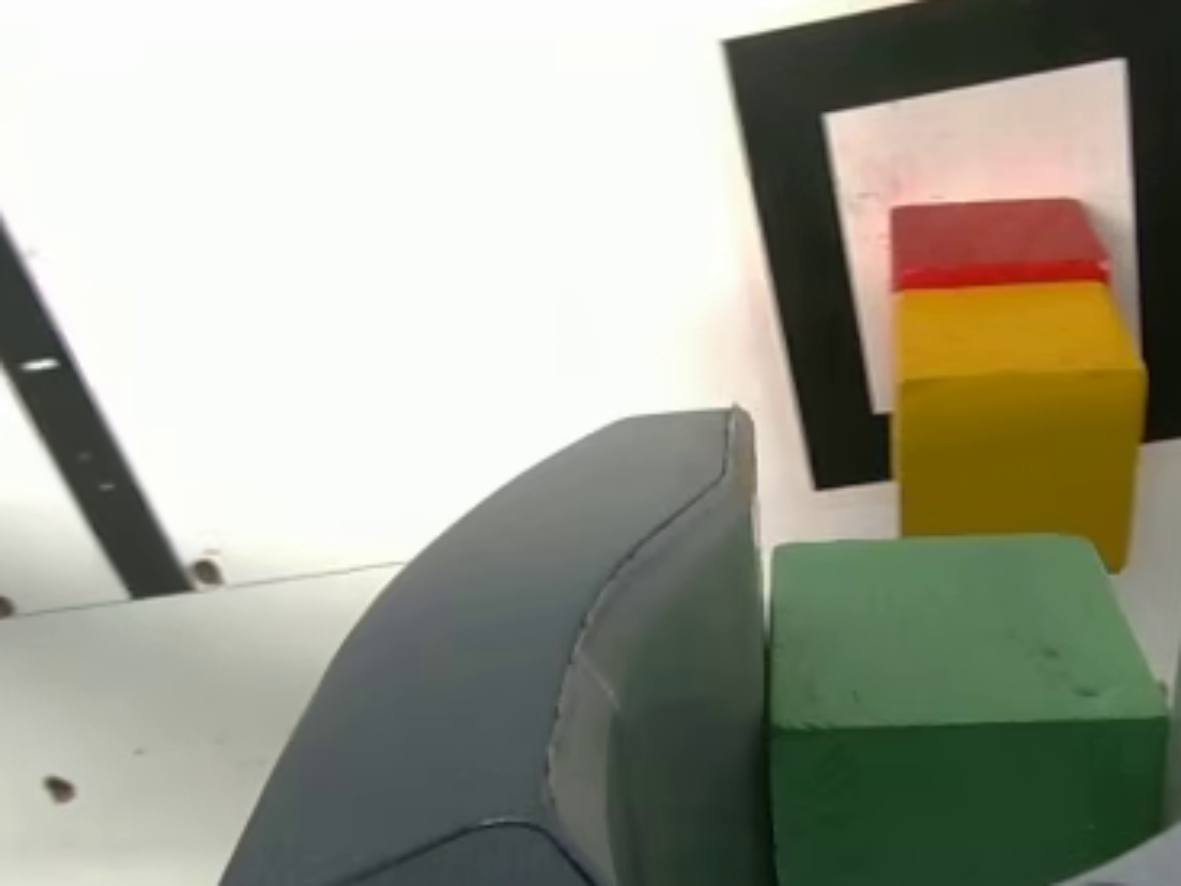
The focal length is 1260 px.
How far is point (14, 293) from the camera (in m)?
0.294
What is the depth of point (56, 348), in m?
0.301
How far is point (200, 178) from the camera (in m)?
0.277
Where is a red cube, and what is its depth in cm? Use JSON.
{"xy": [993, 242], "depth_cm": 24.8}
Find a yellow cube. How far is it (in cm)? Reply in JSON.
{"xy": [1022, 406], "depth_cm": 20.6}
